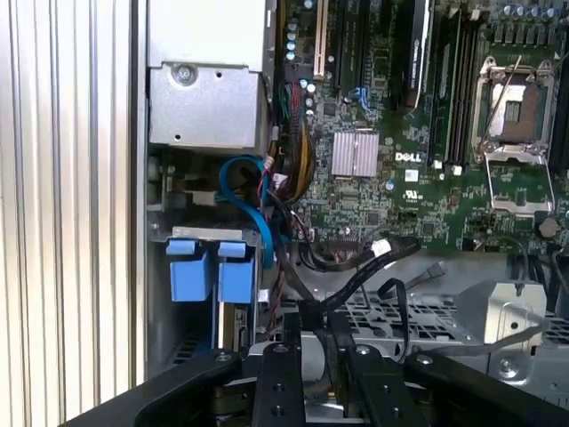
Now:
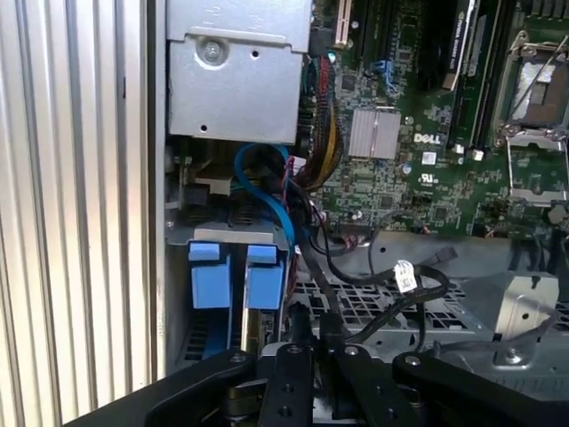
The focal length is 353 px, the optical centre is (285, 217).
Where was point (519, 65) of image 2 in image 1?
[490, 86]
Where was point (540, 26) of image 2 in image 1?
[505, 51]
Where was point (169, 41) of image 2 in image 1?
[149, 68]
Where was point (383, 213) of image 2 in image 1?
[371, 229]
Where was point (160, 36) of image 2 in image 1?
[142, 64]
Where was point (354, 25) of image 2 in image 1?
[330, 59]
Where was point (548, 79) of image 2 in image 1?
[521, 98]
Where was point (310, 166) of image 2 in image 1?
[289, 179]
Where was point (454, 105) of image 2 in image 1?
[431, 125]
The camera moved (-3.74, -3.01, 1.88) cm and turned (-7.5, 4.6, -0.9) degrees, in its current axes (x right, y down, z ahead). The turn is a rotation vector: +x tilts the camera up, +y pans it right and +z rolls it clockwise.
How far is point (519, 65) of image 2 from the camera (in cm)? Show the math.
Same point in image 1: (490, 86)
Lens distortion: small
Without the rotation = (490, 86) rotated by (7.5, -4.6, 0.9) degrees = (467, 41)
Parallax in x = 467 − 519 = -52 px
Pixels from centre = 467 − 285 = 182 px
Depth = (focal length × move right − pixels from centre × move ahead) / parallax = (353 × (-3.74) − 182 × 1.88) / (-52) = (-1320.22 − 342.16) / (-52) = -1662.38 / (-52) = 32.0 cm
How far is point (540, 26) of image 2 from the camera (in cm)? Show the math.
Same point in image 1: (505, 51)
Lens distortion: small
Without the rotation = (505, 51) rotated by (7.5, -4.6, 0.9) degrees = (484, 4)
Parallax in x = 484 − 540 = -56 px
Pixels from centre = 484 − 285 = 199 px
Depth = (focal length × move right − pixels from centre × move ahead) / parallax = (353 × (-3.74) − 199 × 1.88) / (-56) = (-1320.22 − 374.12) / (-56) = -1694.34 / (-56) = 30.3 cm
